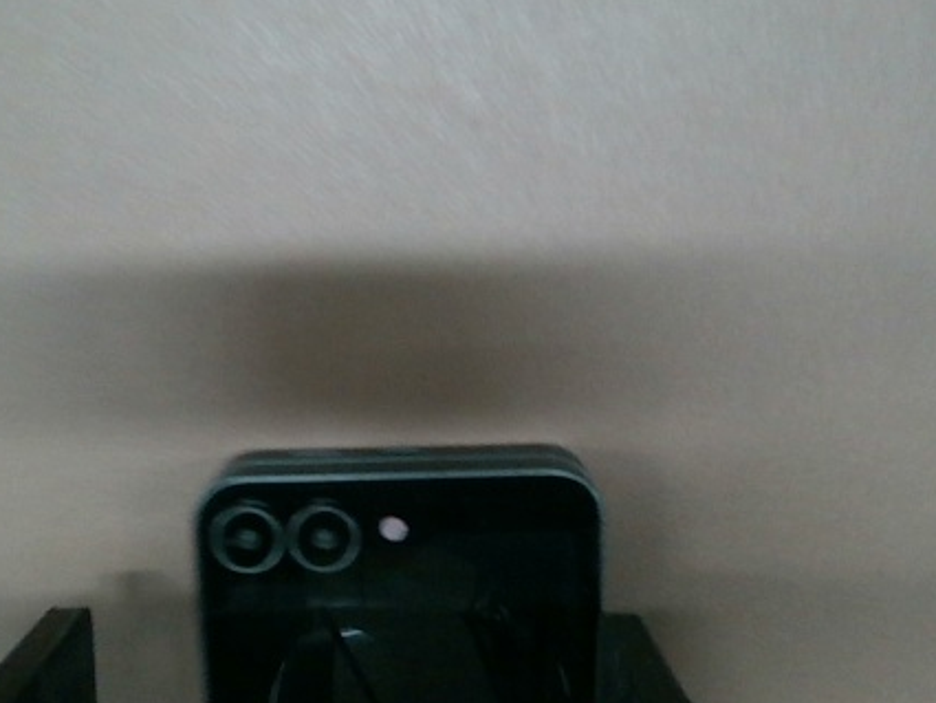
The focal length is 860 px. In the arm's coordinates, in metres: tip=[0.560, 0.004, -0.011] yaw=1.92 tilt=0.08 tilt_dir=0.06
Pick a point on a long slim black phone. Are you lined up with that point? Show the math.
Long slim black phone: pixel (401, 598)
Spot straight below the gripper: (347, 632)
Offset right in the image ≈ 0.012 m
Offset up in the image ≈ 0.020 m
Image right, in the arm's axes = (cos(yaw), sin(yaw)) = (cos(1.92), sin(1.92)) = (-0.342, 0.940)
Image up, in the arm's axes = (-sin(yaw), cos(yaw)) = (-0.940, -0.342)
Move = offset right × image right + offset up × image up = 0.012 × (-0.342, 0.940) + 0.020 × (-0.940, -0.342) = (-0.023, 0.004) m
Target = tip + move = (0.560, 0.004) + (-0.023, 0.004) = (0.537, 0.008) m
Length of the move = √((-0.023)² + 0.004²) = 0.023 m
Lined up (within 0.02 m)? 0.023 ≥ 0.02, so no
